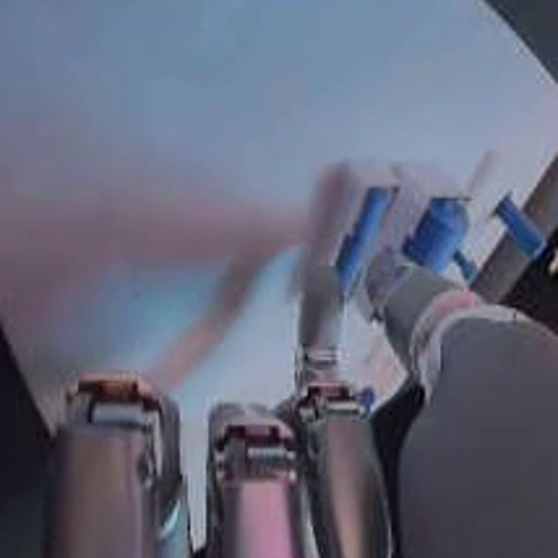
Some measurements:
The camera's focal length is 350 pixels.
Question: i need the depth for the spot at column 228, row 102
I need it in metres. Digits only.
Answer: 0.089

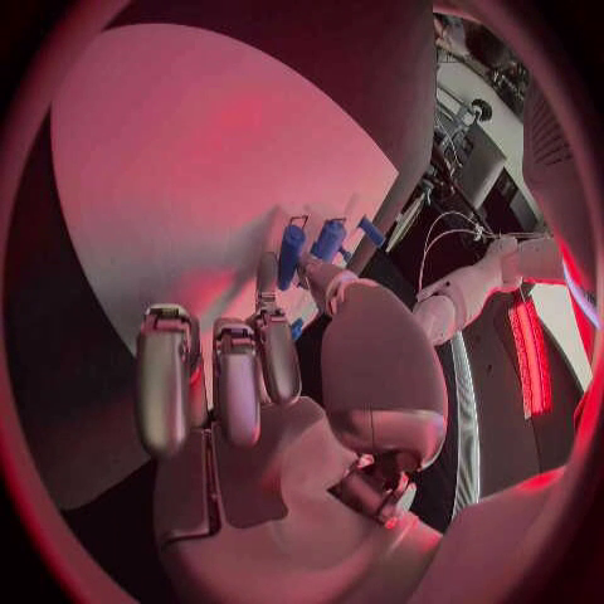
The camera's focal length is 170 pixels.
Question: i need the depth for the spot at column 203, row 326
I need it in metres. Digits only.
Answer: 0.123

